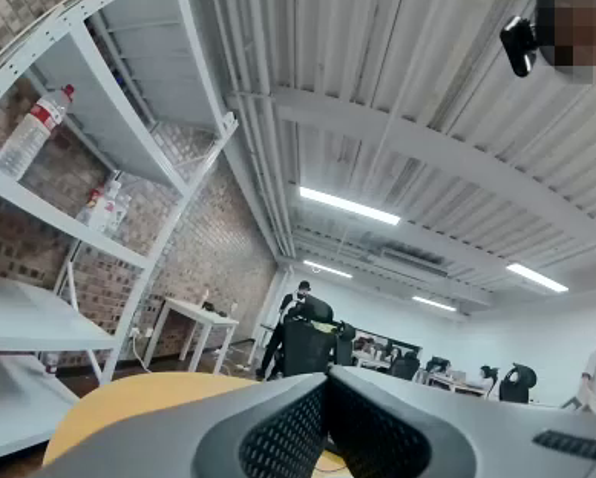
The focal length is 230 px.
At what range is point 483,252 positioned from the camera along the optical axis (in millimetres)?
2939

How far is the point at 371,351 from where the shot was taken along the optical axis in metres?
3.81

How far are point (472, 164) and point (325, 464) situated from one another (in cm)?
227.5

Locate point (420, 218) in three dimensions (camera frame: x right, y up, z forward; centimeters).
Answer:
(171.8, 32.0, 299.4)

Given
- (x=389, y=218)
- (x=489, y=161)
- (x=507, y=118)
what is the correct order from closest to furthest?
(x=507, y=118) < (x=489, y=161) < (x=389, y=218)

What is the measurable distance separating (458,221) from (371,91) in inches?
81.54

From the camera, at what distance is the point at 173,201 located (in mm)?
1868

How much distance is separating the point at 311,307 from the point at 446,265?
3407mm

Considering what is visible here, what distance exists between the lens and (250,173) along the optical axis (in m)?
2.93

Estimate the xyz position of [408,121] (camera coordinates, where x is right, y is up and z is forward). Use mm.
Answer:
(932, 1049, 1791)

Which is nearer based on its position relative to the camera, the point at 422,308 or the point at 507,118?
the point at 507,118

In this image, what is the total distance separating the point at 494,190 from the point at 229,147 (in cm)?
258.8

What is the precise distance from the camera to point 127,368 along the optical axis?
64.46 inches

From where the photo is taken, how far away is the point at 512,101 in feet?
3.99

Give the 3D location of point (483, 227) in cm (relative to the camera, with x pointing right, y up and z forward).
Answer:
(245.5, 20.6, 252.8)

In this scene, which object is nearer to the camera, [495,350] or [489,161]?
[489,161]

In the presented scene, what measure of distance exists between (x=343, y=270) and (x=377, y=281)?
71.2cm

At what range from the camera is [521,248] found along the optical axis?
2.45 meters

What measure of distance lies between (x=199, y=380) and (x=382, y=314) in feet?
13.98

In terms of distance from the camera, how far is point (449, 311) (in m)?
4.04

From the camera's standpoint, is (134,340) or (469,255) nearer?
(134,340)

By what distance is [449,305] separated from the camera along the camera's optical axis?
156.54 inches

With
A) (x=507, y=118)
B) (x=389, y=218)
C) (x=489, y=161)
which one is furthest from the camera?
(x=389, y=218)
